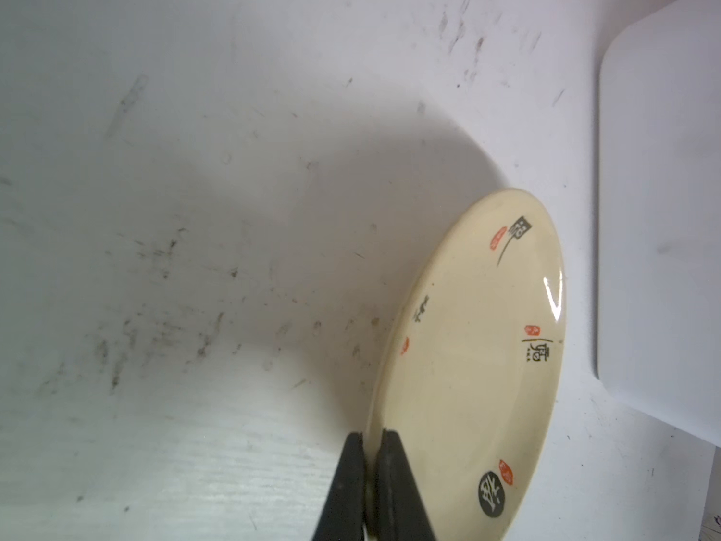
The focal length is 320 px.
Checking: how far is the cream plate located at <468, 370> from my camera right now? (in cm) Leave out the unit.
15.0
Checking: how far is the spot at <235, 327> from my camera right now? (in cm) Leave out the unit.
11.2
Checking: how far is the spot at <145, 314> from my camera right now? (in cm) Leave out the unit.
9.8
Checking: how far is the spot at <246, 40> from my camera right now? (in cm) Leave out the unit.
10.6
Checking: how far is the spot at <658, 508> from my camera right now? (in cm) Leave out the unit.
39.7
Checking: how far is the spot at <350, 13> from my camera right now? (in cm) Leave out the unit.
12.3
Depth estimate for the spot at <676, 110>, please. (in cm) Leave out the unit.
18.0
